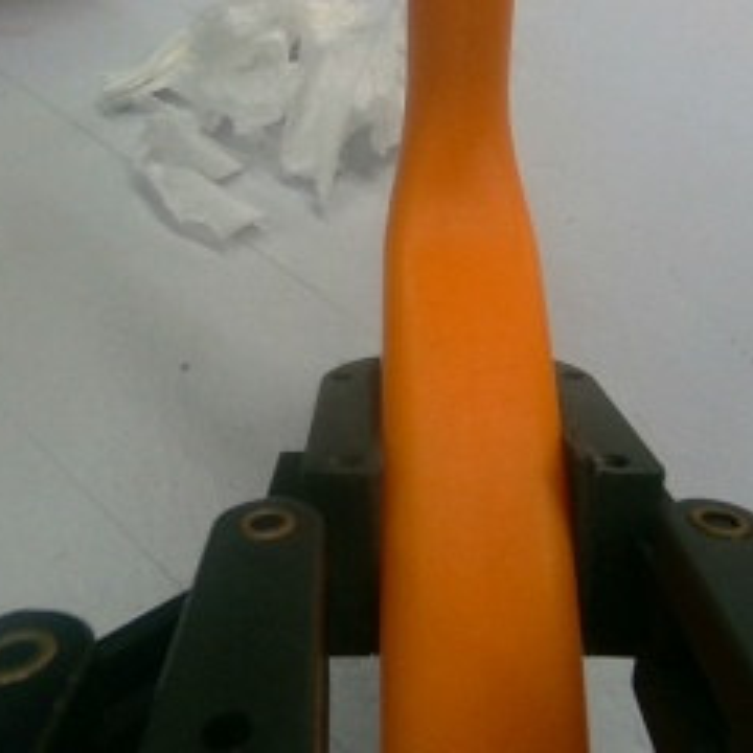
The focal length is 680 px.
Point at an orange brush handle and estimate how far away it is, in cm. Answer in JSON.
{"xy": [481, 635], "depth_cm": 7.2}
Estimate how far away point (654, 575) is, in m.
0.074
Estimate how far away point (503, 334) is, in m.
0.091
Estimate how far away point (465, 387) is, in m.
0.088
